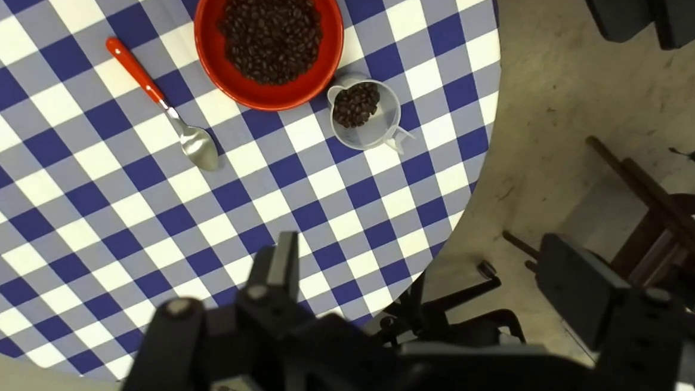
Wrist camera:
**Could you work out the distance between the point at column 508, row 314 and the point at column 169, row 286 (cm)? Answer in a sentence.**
In the real scene, the point at column 508, row 314 and the point at column 169, row 286 are separated by 101.4 cm, point to point.

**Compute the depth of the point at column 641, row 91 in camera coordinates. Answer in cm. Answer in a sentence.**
From where the picture was taken, the point at column 641, row 91 is about 155.0 cm away.

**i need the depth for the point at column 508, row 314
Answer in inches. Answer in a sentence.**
The point at column 508, row 314 sits 51.6 in from the camera.

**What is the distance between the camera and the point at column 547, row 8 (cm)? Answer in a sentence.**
The point at column 547, row 8 has a depth from the camera of 137.5 cm.

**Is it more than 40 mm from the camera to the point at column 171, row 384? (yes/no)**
yes

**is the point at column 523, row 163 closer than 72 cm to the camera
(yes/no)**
no

